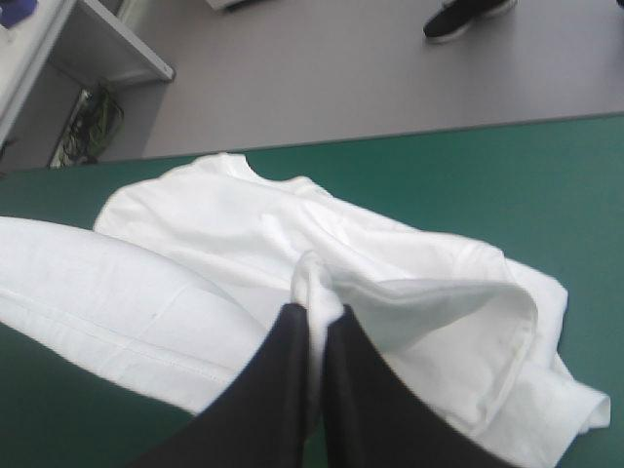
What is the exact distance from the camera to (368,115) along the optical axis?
1603 mm

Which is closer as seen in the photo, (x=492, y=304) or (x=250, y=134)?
(x=492, y=304)

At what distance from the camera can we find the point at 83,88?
254.4cm

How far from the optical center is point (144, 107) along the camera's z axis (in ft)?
7.597

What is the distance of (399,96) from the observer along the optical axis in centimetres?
157.3

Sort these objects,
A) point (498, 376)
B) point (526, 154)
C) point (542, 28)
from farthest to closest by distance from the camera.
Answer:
point (542, 28) → point (526, 154) → point (498, 376)

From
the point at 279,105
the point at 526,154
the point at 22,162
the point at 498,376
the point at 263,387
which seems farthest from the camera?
the point at 22,162

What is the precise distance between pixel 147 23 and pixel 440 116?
6.165ft

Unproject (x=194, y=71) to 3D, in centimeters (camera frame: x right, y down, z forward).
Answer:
(-53.9, -64.8, 223.8)

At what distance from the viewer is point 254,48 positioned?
2.080m

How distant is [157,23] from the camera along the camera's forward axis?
2579mm

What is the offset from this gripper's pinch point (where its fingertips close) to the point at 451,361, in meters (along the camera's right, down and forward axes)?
(0.097, 0.073, 0.217)

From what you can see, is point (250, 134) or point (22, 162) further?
point (22, 162)

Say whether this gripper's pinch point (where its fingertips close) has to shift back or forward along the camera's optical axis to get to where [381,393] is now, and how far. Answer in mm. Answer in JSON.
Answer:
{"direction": "back", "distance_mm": 43}

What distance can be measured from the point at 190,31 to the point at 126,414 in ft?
7.323

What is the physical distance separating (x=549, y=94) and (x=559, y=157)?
1.049 m

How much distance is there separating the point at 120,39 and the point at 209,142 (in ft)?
2.182

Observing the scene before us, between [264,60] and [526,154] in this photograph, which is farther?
[264,60]

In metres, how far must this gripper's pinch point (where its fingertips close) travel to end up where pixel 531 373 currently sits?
0.256

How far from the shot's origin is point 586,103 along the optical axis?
125.0cm

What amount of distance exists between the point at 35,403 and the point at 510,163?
57.4 centimetres

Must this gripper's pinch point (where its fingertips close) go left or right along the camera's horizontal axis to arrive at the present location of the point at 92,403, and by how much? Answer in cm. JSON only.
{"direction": "left", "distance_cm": 23.5}

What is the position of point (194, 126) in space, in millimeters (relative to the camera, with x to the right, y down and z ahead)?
(-499, -366, 2066)

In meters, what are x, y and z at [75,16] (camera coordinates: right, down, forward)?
(-1.002, -0.833, 2.070)

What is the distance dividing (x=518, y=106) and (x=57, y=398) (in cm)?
127.4

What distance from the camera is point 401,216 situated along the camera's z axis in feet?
1.458

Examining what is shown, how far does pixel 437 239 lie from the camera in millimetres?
390
